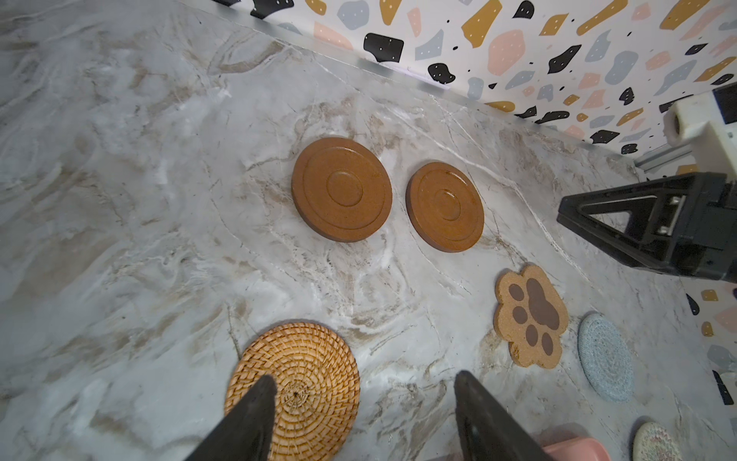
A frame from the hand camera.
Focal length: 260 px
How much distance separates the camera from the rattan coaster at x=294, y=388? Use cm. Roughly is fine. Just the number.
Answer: 21
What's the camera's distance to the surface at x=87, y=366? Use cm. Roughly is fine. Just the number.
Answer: 17
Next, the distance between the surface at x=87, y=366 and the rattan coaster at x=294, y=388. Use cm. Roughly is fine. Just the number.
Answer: 14
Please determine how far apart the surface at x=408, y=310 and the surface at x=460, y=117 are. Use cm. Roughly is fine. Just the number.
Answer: 28
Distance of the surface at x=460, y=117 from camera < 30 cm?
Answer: No
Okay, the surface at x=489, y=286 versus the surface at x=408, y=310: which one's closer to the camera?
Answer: surface at x=408, y=310
